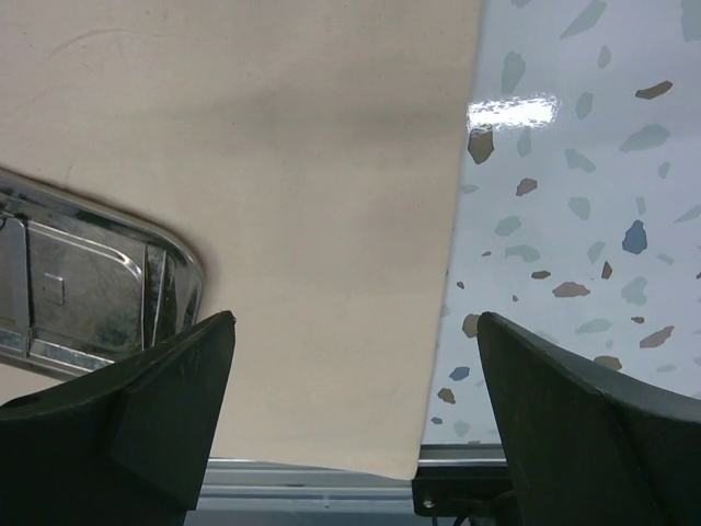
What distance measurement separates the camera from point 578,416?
81mm

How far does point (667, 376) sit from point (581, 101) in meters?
0.210

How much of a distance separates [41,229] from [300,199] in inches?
6.11

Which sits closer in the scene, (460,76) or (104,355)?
(460,76)

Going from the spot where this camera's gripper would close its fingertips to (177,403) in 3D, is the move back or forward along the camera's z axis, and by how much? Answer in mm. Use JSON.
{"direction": "back", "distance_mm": 46}

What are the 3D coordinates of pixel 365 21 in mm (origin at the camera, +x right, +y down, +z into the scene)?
(2, -103, 177)

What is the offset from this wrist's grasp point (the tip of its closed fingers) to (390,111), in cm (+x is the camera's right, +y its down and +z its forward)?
(1.6, -9.1, 4.9)

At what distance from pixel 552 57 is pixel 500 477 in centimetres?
32.5

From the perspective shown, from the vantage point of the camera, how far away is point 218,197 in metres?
0.229

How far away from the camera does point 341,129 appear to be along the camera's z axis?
0.671 ft

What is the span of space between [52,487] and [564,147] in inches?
8.73

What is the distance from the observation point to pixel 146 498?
88mm

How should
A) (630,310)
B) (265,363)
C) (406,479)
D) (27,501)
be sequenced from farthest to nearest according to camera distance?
(406,479) → (265,363) → (630,310) → (27,501)

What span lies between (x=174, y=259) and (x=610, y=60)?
0.242m

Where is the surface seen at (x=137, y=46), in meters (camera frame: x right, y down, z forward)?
(-0.097, -0.098, 0.187)

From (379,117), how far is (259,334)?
0.532 feet

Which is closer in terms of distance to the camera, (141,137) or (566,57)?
(566,57)

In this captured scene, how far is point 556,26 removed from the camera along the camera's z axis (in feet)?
0.578

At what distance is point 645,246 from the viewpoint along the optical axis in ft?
0.768

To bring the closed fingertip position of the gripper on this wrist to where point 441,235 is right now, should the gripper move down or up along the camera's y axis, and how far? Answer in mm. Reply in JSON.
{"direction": "up", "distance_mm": 37}

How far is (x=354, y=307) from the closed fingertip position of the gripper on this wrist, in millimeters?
120

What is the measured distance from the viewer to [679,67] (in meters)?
0.182

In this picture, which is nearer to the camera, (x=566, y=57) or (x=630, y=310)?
(x=566, y=57)

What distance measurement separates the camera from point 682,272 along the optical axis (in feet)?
0.794

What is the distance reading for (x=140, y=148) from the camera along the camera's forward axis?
0.215 meters

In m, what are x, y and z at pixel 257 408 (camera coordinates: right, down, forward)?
(-0.079, 0.107, 0.334)

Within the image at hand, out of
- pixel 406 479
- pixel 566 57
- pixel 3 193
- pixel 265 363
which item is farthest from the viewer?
pixel 406 479
